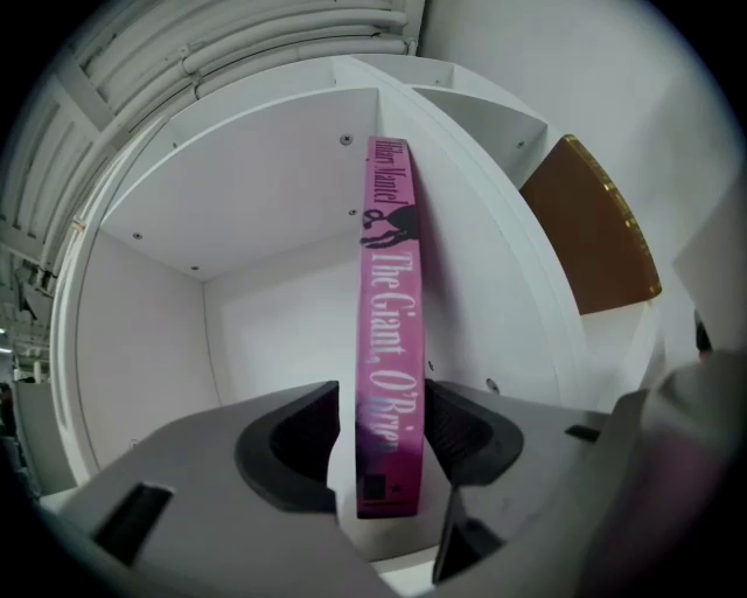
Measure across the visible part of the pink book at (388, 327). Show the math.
Real size ≈ 3.0 cm
Endpoints: (357, 327), (423, 327)
Apparent size = 423 − 357 = 66 px
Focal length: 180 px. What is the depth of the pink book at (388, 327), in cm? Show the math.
Distance from the camera = focal length × real size / apparent size = 180 × 3.0 / 66 = 8.2 cm
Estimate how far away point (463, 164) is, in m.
0.076
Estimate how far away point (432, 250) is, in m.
0.135
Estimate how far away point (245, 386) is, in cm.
25.3
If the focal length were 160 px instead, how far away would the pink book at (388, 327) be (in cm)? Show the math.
Distance from the camera = focal length × real size / apparent size = 160 × 3.0 / 66 = 7.3 cm
